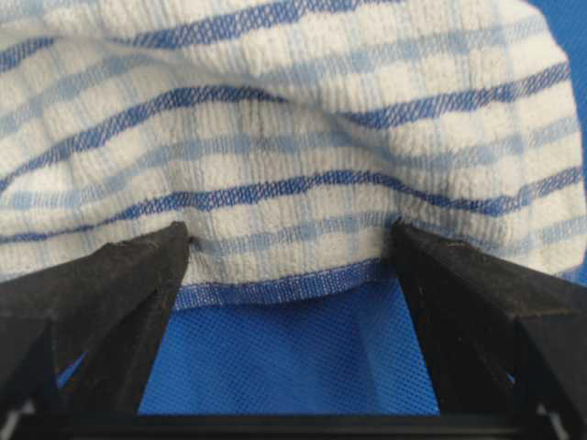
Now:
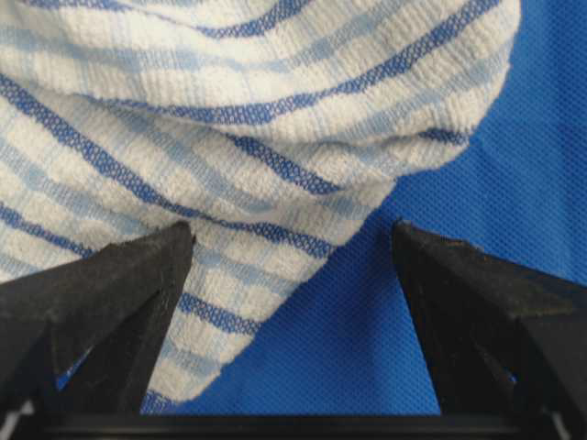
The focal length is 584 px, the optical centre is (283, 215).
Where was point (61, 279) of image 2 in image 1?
on the gripper
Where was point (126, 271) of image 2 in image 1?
on the gripper
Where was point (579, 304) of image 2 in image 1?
on the gripper
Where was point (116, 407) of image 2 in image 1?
on the gripper
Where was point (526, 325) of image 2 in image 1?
on the gripper
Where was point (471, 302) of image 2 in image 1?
on the gripper
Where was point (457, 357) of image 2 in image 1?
on the gripper
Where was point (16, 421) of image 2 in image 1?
on the gripper
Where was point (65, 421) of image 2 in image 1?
on the gripper
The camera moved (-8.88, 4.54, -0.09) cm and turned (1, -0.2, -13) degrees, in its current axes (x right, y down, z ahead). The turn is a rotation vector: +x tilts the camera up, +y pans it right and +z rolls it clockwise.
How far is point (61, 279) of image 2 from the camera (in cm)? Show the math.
In image 1: it moves with the camera, so can't triangulate
Estimated depth ≈ 11.2 cm
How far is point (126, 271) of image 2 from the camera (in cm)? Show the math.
In image 1: it moves with the camera, so can't triangulate
Estimated depth ≈ 12.0 cm
